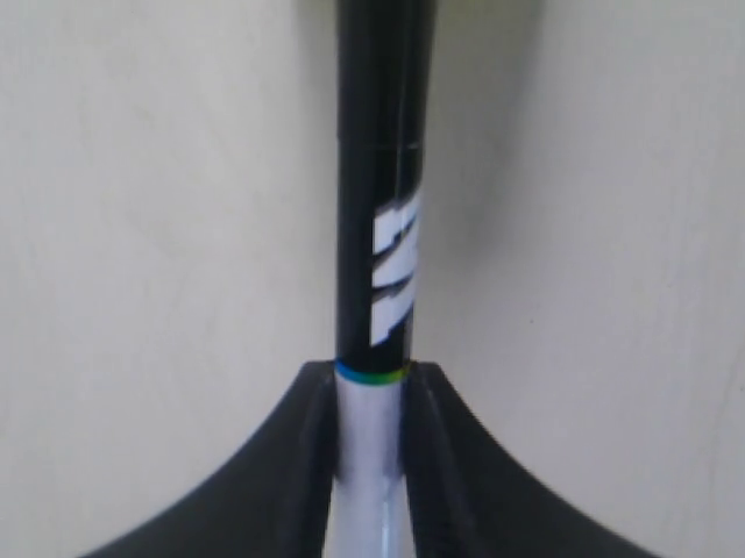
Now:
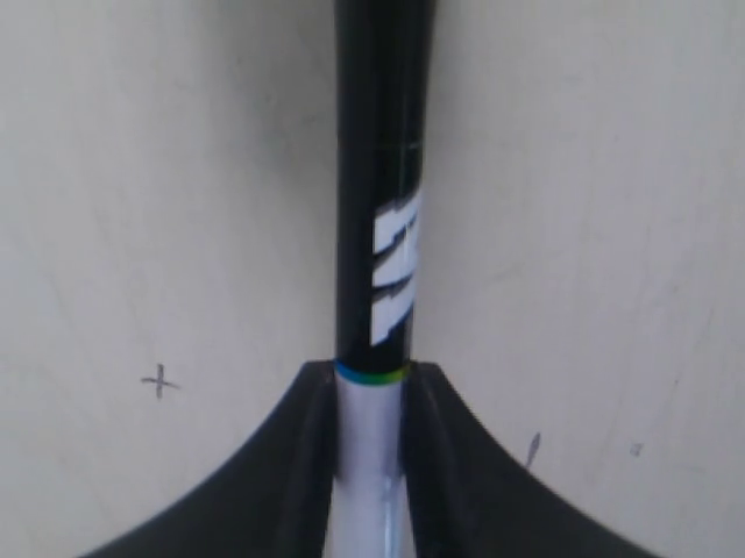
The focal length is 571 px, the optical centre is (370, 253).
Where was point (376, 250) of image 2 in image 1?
moved
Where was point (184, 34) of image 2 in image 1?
out of view
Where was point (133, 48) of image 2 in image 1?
out of view
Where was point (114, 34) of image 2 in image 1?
out of view
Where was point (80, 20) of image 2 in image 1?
out of view
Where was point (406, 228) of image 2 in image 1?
moved
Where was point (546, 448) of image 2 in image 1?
out of view
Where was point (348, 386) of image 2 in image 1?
moved
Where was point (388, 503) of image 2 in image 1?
moved
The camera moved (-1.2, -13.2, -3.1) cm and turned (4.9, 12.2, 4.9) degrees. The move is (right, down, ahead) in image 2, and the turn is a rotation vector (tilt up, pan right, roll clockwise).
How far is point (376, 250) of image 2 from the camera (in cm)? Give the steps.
Match in image 1: it moved, so can't triangulate
Estimated depth ~ 9.4 cm
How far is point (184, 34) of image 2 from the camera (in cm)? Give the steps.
Match in image 1: out of view, so can't triangulate
Estimated depth ~ 12.4 cm
